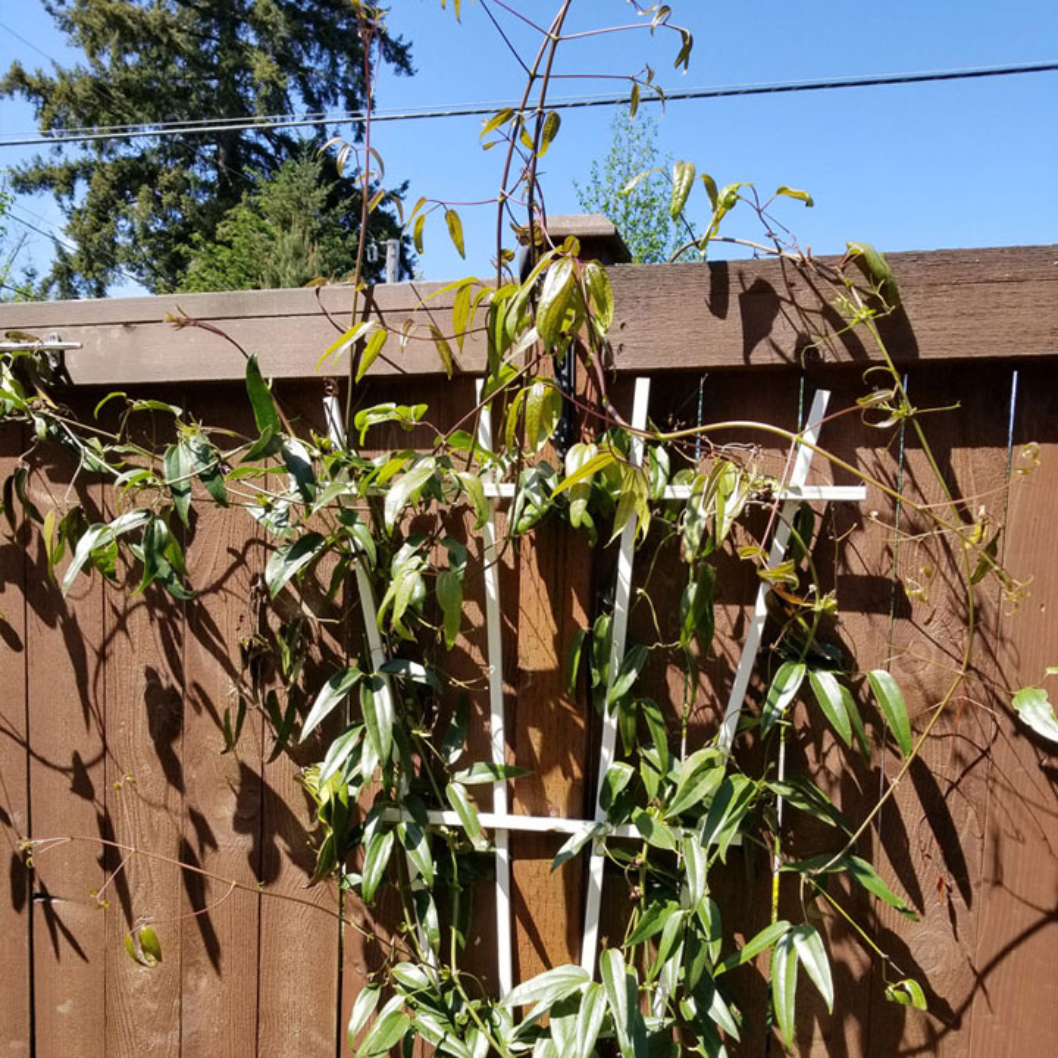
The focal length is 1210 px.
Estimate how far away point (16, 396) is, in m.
1.677
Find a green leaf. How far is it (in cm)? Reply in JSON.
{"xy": [855, 873], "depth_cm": 144.6}
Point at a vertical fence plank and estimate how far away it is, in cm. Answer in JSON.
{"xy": [299, 858], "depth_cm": 170.0}
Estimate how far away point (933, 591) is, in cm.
148.0
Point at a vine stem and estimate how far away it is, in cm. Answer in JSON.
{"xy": [185, 867], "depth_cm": 173.5}
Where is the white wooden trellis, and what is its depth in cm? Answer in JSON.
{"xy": [616, 660], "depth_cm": 149.9}
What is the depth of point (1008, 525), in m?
1.460
